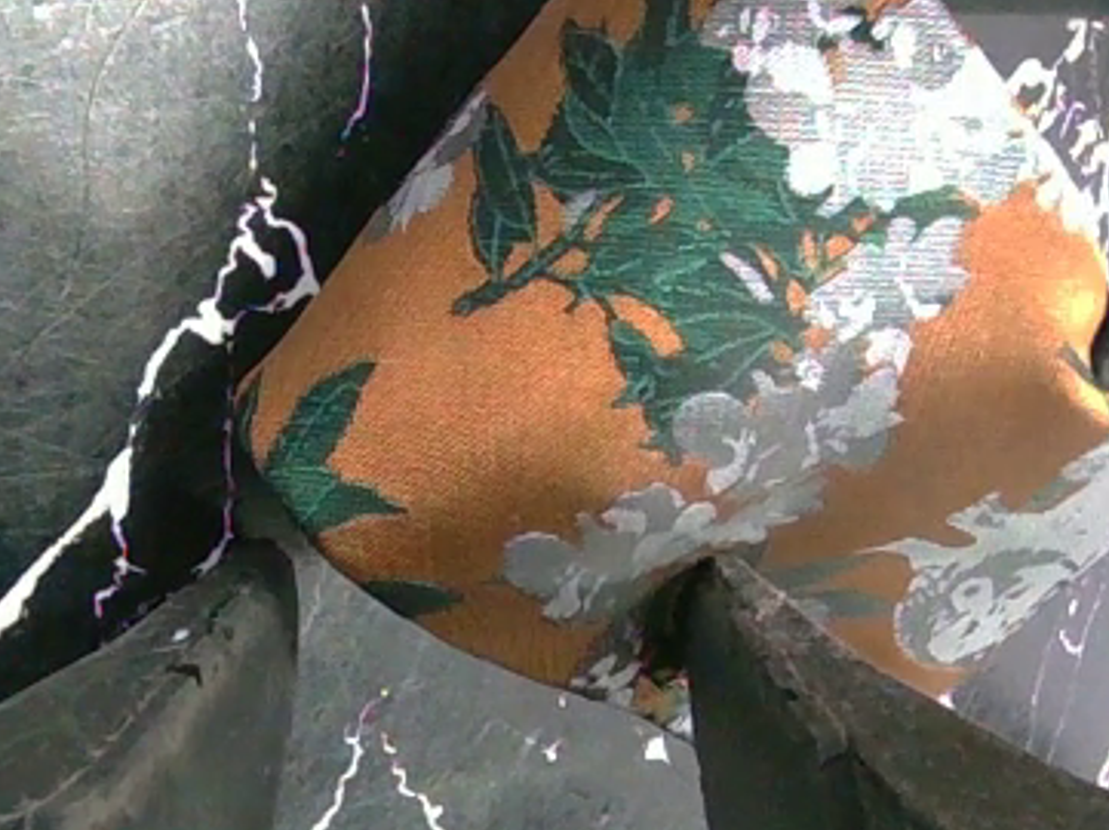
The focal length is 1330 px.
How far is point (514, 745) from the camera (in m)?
0.189
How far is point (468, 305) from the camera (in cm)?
11.7
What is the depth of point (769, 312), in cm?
11.6
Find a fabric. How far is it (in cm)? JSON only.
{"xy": [695, 330], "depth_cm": 11.6}
